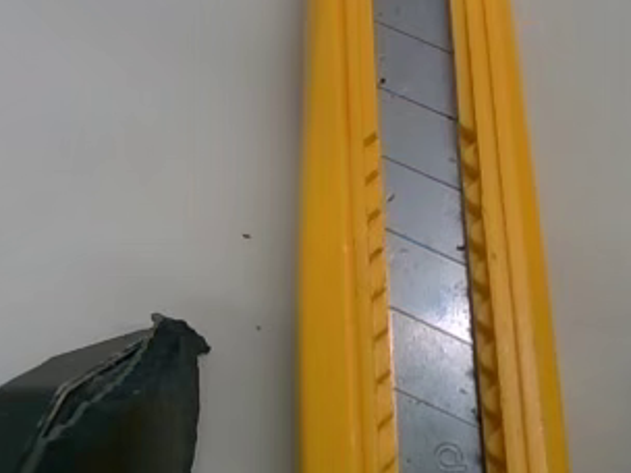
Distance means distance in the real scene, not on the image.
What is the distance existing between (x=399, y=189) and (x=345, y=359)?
0.023 meters

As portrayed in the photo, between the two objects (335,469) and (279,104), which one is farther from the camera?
(279,104)

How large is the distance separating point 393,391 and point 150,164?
0.166 ft

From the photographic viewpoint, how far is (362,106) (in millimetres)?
100

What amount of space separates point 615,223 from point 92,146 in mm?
72

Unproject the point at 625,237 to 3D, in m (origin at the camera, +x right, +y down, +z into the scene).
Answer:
(0.040, 0.000, 0.103)

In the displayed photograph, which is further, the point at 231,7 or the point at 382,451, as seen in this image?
the point at 231,7

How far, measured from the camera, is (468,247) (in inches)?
3.66

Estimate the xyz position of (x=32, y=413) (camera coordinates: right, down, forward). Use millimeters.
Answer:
(-23, 15, 69)

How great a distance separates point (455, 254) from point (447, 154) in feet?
0.043

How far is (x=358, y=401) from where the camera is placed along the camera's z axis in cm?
8.4

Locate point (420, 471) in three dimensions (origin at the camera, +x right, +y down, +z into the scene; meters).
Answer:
(0.011, 0.024, 0.083)

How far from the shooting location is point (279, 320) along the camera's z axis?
10.5cm

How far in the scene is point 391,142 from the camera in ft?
0.328

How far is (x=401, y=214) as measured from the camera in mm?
96

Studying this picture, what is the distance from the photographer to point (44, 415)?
69 millimetres

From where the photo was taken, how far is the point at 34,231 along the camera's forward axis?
117 millimetres

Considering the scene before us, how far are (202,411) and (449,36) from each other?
0.185 ft

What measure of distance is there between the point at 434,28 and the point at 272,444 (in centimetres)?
5.6

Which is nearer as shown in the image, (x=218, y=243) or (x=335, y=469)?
(x=335, y=469)

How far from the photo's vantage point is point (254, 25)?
123 mm
